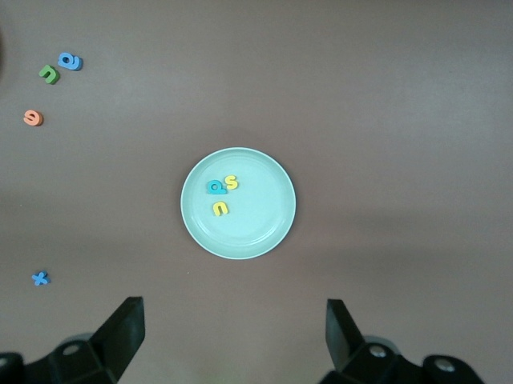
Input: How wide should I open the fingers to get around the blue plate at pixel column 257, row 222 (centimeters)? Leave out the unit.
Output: 19.8
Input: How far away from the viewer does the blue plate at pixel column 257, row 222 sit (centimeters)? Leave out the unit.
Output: 56.3
